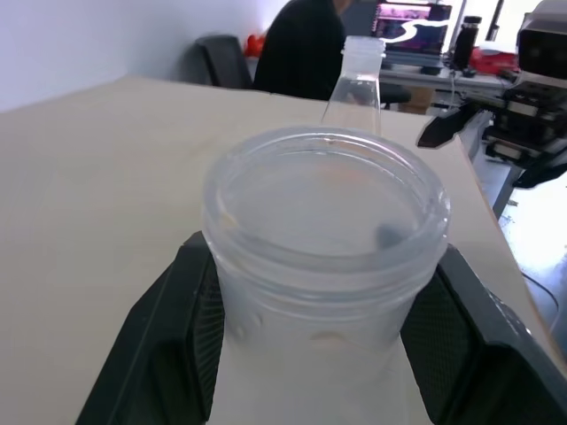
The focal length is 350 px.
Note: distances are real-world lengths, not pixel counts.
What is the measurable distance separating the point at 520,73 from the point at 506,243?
19.2 cm

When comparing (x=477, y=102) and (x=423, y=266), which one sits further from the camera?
(x=477, y=102)

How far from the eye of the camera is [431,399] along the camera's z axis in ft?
0.228

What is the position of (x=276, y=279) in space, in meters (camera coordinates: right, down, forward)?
(-0.001, 0.012, 0.064)

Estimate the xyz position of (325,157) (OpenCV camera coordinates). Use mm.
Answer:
(11, -14, 88)

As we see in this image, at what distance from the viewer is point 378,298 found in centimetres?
6.4

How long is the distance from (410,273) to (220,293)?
38 millimetres

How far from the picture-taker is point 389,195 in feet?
0.262

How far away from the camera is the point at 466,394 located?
6.3cm

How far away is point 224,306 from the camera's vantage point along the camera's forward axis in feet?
0.244

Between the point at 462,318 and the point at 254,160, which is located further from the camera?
the point at 254,160

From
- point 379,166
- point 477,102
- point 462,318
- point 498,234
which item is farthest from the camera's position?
point 498,234

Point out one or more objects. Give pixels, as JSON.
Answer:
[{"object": "bottle", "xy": [323, 204]}, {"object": "seated person", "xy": [301, 49]}]

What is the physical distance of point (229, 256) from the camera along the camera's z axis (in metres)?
0.067

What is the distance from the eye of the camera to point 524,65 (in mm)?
260

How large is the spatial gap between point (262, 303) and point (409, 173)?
0.147ft

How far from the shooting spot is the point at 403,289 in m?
0.065
